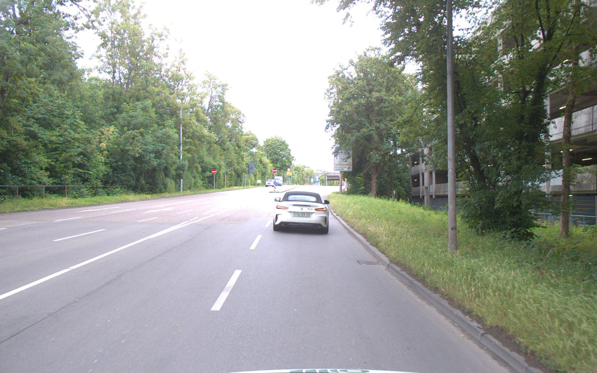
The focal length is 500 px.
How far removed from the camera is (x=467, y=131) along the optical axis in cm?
1557

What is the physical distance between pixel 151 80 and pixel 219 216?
91.2 feet

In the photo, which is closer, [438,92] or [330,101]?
[438,92]

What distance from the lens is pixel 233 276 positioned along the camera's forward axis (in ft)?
27.7

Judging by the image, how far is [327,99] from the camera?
55.0m

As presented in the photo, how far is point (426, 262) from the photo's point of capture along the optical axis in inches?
336

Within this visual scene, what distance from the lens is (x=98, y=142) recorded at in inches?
1404

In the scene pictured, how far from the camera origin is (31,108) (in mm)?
30404

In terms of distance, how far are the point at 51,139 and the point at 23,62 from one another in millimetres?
11342

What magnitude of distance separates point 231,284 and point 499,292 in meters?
4.01

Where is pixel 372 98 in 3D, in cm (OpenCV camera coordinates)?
(593, -699, 4326)

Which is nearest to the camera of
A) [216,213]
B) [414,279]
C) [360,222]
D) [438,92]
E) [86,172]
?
[414,279]

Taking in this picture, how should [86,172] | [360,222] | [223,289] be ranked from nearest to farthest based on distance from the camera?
[223,289]
[360,222]
[86,172]

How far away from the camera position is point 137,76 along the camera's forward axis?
42556 mm

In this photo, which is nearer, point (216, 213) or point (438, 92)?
point (438, 92)

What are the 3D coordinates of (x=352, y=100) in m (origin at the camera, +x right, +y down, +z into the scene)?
(4.65, -7.53, 47.78)

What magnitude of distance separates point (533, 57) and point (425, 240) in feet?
21.6

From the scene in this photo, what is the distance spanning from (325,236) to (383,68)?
5233mm

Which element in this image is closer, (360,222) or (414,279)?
(414,279)

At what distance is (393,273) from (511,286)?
3560 mm

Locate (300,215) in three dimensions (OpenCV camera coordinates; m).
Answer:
(-0.09, 0.97, 15.78)

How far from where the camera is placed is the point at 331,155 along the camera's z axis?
155 feet

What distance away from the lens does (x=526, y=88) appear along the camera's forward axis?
57.1ft
